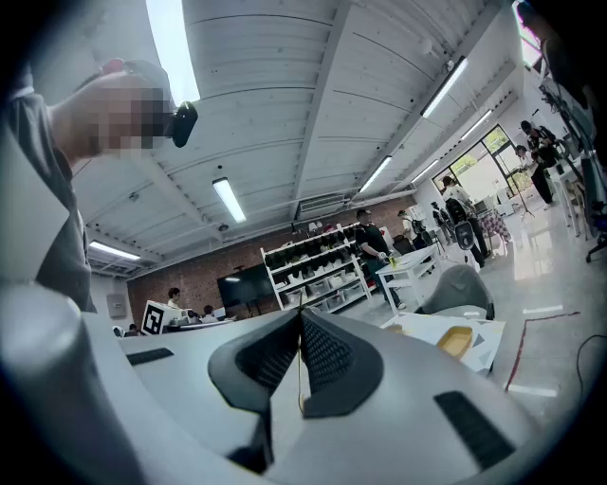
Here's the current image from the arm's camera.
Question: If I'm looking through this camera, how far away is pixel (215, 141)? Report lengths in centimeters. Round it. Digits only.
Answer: 135

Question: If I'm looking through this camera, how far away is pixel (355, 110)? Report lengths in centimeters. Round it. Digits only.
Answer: 156

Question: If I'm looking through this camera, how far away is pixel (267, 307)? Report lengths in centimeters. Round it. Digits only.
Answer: 320

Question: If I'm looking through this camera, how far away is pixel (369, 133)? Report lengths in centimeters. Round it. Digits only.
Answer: 207

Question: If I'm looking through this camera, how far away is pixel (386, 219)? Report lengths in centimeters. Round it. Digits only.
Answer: 473

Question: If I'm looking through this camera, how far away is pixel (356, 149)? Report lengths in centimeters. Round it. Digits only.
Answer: 242

